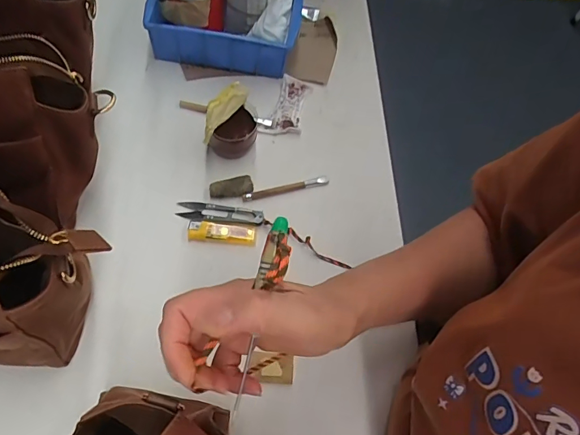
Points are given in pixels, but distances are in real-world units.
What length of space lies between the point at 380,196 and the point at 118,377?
37.8 cm

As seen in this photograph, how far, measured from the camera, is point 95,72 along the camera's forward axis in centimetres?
53.7

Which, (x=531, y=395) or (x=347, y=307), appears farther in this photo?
(x=347, y=307)

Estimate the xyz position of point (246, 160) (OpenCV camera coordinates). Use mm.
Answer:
(-57, -72, 542)

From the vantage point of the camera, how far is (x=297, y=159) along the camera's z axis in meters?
0.572

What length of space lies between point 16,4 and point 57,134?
0.128 m

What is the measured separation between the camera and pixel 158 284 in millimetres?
471

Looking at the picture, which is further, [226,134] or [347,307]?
[226,134]

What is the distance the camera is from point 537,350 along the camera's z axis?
0.717ft

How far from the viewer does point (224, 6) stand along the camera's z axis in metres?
0.585

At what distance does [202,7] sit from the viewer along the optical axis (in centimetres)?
56.9

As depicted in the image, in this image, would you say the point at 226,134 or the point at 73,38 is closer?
the point at 73,38

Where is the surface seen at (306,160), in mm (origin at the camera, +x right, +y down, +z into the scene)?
(21, -75, 574)

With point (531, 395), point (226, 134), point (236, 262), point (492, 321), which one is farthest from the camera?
point (226, 134)

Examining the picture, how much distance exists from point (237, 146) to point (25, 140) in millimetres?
230

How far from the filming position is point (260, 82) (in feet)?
1.947

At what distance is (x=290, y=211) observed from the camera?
0.515 meters

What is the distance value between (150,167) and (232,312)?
0.377 m

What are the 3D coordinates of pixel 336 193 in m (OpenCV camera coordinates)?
(0.056, -0.029, 0.544)

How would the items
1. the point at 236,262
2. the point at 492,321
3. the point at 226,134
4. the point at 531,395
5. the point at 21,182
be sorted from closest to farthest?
the point at 531,395, the point at 492,321, the point at 21,182, the point at 236,262, the point at 226,134

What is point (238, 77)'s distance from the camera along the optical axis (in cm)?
59.1

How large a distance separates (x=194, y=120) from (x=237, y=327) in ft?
1.328

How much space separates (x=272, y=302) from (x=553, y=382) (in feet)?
0.451
